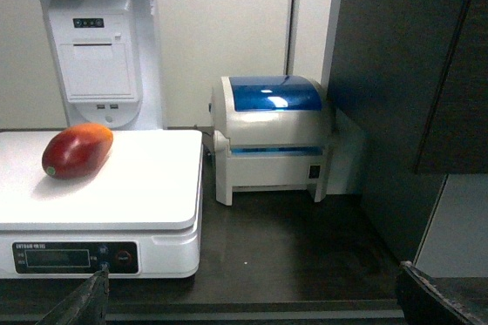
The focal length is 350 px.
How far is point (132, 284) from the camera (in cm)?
39.7
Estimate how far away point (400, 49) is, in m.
0.297
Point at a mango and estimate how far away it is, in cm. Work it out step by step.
Position in the image: (76, 153)
Opposite edges: (44, 151), (108, 151)
Size in pixels = 108 - 44 = 64 px
True size ≈ 7.7 cm
Distance from the camera = focal length * true size / size in pixels = 350 * 7.7 / 64 = 42.1 cm
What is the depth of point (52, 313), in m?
0.081
